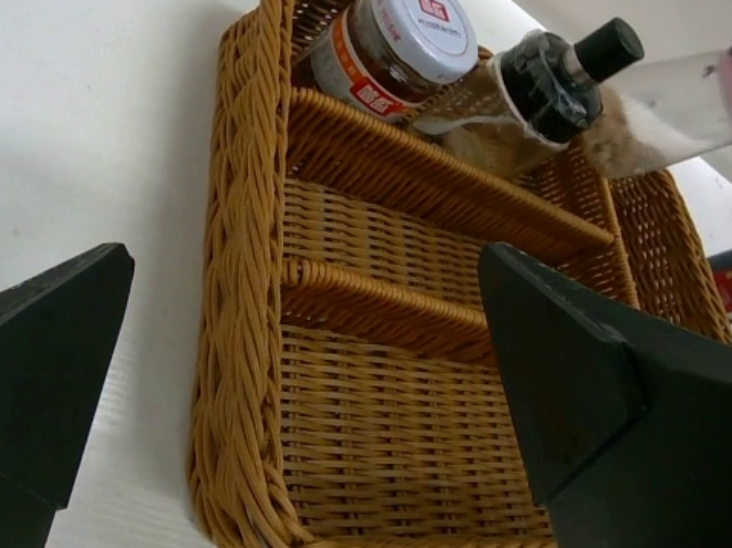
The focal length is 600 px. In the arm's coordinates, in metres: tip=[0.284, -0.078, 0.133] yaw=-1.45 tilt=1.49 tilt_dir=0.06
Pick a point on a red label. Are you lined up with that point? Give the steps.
Red label: pixel (432, 6)
Going straight down, the gripper lands at: (123, 373)
Error right in the picture: about 0.079 m
Error up in the picture: about 0.161 m
Picture right, in the arm's axes = (cos(yaw), sin(yaw)) = (cos(-1.45), sin(-1.45)) = (0.121, -0.993)
Picture up, in the arm's axes = (-sin(yaw), cos(yaw)) = (0.993, 0.121)
Move = error right * picture right + error up * picture up = 0.079 * (0.121, -0.993) + 0.161 * (0.993, 0.121) = (0.169, -0.059) m
New position = tip + move = (0.284, -0.078) + (0.169, -0.059) = (0.453, -0.137) m
Length of the move = sqrt(0.169^2 + (-0.059)^2) = 0.179 m
Lined up (within 0.02 m)? 0.179 >= 0.02, so no
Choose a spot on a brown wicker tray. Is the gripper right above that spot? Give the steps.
Brown wicker tray: pixel (354, 427)
Going straight down, the gripper lands at: (123, 373)
Error right in the picture: about 0.107 m
Error up in the picture: about -0.009 m
Picture right, in the arm's axes = (cos(yaw), sin(yaw)) = (cos(-1.45), sin(-1.45)) = (0.121, -0.993)
Picture up, in the arm's axes = (-sin(yaw), cos(yaw)) = (0.993, 0.121)
Move = error right * picture right + error up * picture up = 0.107 * (0.121, -0.993) + (-0.009) * (0.993, 0.121) = (0.004, -0.107) m
New position = tip + move = (0.284, -0.078) + (0.004, -0.107) = (0.288, -0.185) m
Length of the move = sqrt(0.004^2 + (-0.107)^2) = 0.107 m
Lined up (within 0.02 m)? 0.107 >= 0.02, so no
